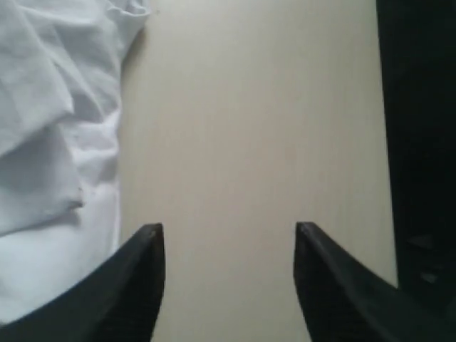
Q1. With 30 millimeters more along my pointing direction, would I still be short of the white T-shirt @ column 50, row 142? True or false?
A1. True.

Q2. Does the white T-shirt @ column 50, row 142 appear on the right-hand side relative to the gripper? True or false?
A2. False.

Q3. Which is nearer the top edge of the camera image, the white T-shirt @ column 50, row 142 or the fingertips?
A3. The white T-shirt @ column 50, row 142.

